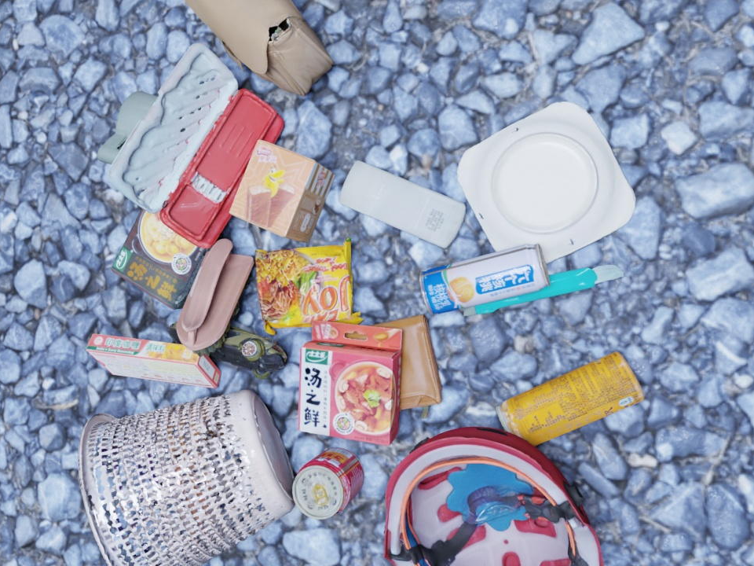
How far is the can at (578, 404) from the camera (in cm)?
78.6
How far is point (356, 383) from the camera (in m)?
0.810
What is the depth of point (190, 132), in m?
0.830
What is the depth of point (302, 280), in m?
0.862
